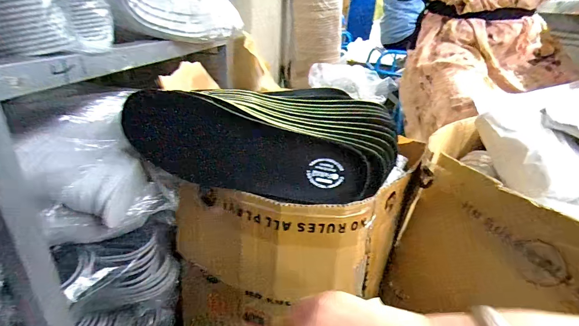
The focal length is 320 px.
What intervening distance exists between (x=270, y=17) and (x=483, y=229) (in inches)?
35.57

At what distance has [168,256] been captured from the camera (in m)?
0.47

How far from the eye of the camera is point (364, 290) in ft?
1.50

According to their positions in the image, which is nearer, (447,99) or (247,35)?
(247,35)

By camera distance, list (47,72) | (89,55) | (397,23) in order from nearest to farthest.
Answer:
(47,72) < (89,55) < (397,23)

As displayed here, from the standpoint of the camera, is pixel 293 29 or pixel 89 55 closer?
pixel 89 55

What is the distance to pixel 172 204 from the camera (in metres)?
0.45

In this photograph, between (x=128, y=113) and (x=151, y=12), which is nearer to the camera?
(x=128, y=113)

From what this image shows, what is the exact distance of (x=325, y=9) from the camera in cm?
114.9

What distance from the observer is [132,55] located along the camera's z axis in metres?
0.39

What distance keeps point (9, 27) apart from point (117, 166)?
0.612 ft

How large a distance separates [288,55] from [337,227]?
3.221ft

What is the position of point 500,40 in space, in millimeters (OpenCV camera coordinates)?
(570, -331, 870)

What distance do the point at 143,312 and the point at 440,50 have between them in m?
0.94

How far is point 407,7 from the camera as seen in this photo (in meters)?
1.67

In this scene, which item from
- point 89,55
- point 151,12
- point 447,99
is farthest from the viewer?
point 447,99

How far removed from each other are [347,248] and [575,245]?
229mm

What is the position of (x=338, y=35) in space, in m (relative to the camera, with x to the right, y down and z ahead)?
(0.182, -0.475, 1.201)

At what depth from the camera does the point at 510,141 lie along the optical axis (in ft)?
1.68

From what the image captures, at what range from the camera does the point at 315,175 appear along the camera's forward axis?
0.38 m

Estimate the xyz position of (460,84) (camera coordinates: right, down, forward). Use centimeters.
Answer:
(41.2, -19.0, 77.8)

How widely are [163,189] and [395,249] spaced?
14.41 inches

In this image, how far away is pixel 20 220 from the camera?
276mm
